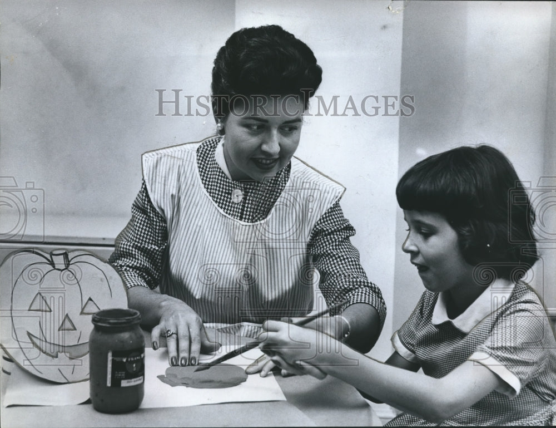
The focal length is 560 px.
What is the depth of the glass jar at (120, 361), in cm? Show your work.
Endpoints: (117, 308), (117, 414)
Physical size ≈ 20.0 cm
Size in the image = 414 − 308 = 106 px
Distance = focal length × physical size ÷ size in the image = 560 × 20.0 ÷ 106 = 105.7 cm
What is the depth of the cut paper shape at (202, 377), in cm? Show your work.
Endpoints: (157, 376), (247, 376)
Physical size ≈ 19.7 cm
Size in the image = 247 − 157 = 90 px
Distance = focal length × physical size ÷ size in the image = 560 × 19.7 ÷ 90 = 122.6 cm
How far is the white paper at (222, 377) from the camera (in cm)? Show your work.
Endpoints: (143, 397), (285, 397)
Physical size ≈ 29.1 cm
Size in the image = 285 − 143 = 142 px
Distance = focal length × physical size ÷ size in the image = 560 × 29.1 ÷ 142 = 114.8 cm
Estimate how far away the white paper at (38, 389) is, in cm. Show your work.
Endpoints: (5, 385), (89, 398)
Physical size ≈ 17.8 cm
Size in the image = √((89 − 5)² + (398 − 385)²) = 85 px
Distance = focal length × physical size ÷ size in the image = 560 × 17.8 ÷ 85 = 117.3 cm
